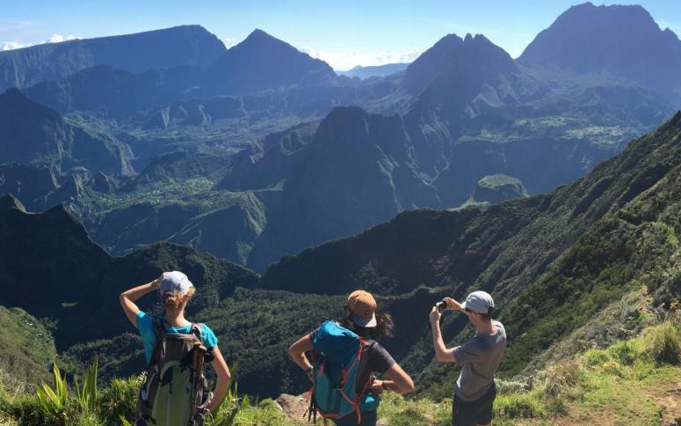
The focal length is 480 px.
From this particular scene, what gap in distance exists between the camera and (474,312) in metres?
7.27

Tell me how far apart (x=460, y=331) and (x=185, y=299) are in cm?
6337

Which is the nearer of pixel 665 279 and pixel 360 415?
pixel 360 415

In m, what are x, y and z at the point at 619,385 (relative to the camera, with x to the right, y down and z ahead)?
(6.13, 3.79, 10.41)

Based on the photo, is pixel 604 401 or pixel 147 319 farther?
pixel 604 401

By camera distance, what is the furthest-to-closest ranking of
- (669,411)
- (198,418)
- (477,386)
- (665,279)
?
(665,279) → (669,411) → (477,386) → (198,418)

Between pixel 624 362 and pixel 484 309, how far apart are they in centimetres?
684

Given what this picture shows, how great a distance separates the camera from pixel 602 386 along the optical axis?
34.2ft

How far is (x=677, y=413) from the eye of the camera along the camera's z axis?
9.31 m

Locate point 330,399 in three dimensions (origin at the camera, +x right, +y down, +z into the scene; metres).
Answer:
(-0.12, 2.36, 6.12)

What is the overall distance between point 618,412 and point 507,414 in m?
2.13

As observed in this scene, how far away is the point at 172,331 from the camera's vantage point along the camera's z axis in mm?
5847

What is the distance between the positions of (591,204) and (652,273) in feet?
166

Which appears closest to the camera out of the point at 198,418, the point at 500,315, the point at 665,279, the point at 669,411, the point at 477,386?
the point at 198,418

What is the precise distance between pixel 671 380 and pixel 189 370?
33.6ft

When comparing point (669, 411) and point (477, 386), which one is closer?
point (477, 386)

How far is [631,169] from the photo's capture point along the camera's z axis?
70.1 m

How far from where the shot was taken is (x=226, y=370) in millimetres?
6183

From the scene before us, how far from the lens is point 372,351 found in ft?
20.1

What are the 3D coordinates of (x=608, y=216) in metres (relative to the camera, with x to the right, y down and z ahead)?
(25.76, 0.40, 45.77)

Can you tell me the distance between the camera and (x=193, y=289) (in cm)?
628

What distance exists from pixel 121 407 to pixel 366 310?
4.57m

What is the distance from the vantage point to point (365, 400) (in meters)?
6.24
